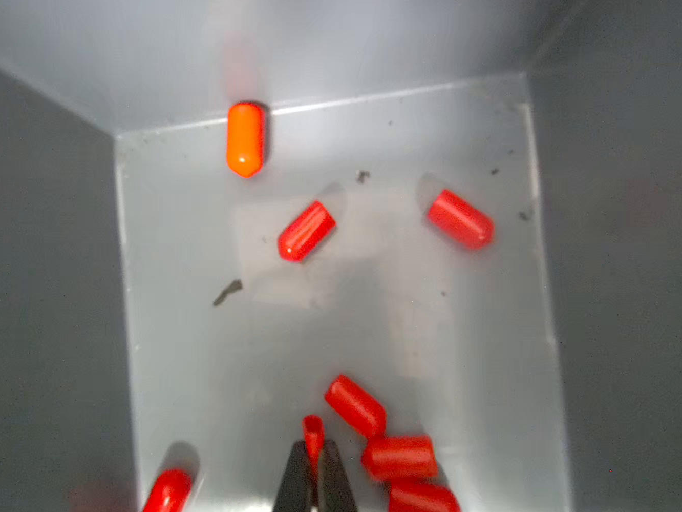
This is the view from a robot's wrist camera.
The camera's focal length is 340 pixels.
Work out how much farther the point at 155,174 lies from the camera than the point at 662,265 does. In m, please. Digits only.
0.043

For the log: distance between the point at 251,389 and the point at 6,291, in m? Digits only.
0.066

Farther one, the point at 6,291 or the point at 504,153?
point at 504,153

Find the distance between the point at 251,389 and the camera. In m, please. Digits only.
0.106

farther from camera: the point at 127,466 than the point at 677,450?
yes

